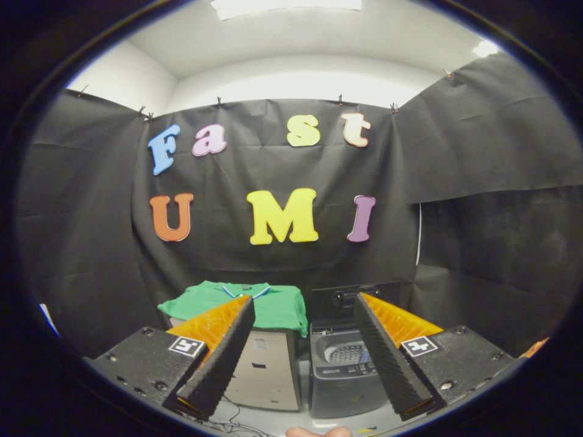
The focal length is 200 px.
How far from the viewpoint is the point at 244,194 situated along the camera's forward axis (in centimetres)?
103.1

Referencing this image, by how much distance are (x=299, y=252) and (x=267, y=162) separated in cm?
59.3

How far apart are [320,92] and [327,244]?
46.09 inches

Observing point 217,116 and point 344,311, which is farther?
point 217,116

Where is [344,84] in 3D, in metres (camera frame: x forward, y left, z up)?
(1.071, -0.362, 1.146)

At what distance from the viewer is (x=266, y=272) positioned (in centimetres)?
103.6

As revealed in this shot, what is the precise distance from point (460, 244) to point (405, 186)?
527 millimetres

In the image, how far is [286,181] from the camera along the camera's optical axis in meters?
1.045

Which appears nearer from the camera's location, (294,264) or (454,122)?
(454,122)

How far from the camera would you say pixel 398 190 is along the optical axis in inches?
41.13

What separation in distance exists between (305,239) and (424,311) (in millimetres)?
889

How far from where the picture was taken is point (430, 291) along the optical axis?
0.832 meters

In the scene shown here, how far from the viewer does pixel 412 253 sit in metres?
1.025

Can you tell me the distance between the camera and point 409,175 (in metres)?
0.988

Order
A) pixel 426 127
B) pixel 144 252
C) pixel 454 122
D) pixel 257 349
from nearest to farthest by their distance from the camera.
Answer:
pixel 257 349 < pixel 454 122 < pixel 426 127 < pixel 144 252

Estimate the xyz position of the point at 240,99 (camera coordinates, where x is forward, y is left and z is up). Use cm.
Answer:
(107.4, 37.2, 93.6)

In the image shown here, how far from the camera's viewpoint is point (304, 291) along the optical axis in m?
1.052
